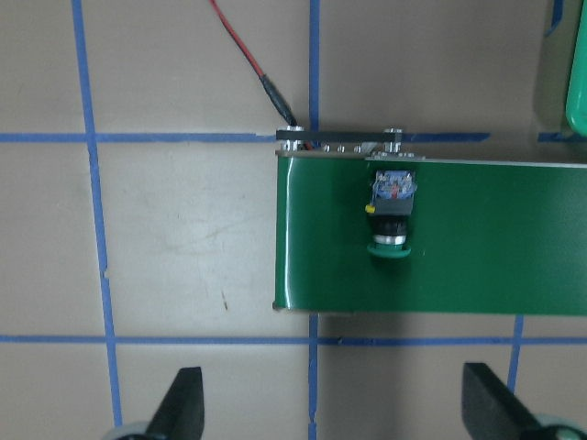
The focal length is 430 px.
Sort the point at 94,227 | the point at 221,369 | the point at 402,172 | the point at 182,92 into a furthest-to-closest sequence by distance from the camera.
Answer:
the point at 221,369, the point at 94,227, the point at 182,92, the point at 402,172

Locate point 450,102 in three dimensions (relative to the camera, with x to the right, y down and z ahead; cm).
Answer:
(16.2, -12.5, 44.5)

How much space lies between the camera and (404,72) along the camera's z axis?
43.9 cm

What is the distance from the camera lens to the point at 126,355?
510 millimetres

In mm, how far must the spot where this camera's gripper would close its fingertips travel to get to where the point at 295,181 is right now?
251

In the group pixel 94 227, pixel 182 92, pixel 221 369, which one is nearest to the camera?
pixel 182 92

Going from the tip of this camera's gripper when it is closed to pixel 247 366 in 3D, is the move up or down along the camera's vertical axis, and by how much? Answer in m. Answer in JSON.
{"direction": "down", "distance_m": 0.117}

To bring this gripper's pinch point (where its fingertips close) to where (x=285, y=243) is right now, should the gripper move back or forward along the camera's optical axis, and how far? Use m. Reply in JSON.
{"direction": "forward", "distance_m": 0.246}

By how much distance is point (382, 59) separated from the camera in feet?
1.433

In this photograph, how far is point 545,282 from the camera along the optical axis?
41.2 cm

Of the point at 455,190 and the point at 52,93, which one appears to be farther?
the point at 52,93

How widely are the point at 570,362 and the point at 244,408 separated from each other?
1.304ft

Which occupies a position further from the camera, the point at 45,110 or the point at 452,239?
the point at 45,110

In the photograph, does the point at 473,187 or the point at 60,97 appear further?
the point at 60,97

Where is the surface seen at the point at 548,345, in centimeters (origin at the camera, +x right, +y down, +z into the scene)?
(30.0, 14.7, 50.4)

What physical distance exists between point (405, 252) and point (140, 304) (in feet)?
1.009

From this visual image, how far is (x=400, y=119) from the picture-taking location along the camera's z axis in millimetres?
449

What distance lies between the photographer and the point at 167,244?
1.575 feet

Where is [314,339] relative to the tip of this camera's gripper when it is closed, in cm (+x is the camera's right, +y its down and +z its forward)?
(0.9, 8.2, 34.3)

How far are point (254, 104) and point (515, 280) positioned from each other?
0.316 m

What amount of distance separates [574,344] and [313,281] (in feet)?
1.112

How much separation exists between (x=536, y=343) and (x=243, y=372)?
1.149ft

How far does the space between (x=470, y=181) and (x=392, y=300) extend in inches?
5.26

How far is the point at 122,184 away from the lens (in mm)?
466

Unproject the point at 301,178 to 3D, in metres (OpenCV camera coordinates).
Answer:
(0.005, -0.040, 0.392)

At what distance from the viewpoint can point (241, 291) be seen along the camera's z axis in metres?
0.492

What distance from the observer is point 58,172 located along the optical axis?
46.4cm
